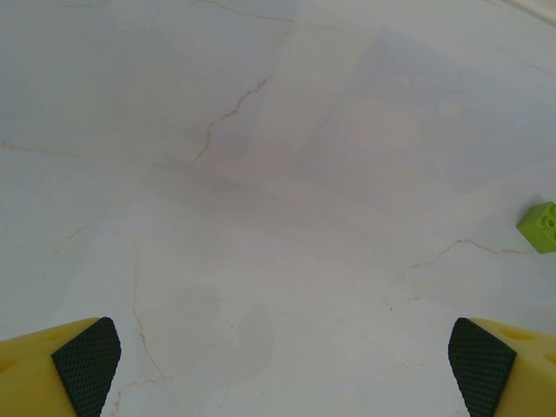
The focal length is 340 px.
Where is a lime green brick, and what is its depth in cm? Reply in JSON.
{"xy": [537, 226], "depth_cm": 28.5}
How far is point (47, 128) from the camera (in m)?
0.231
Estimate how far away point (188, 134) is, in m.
0.252
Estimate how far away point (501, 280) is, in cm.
28.1
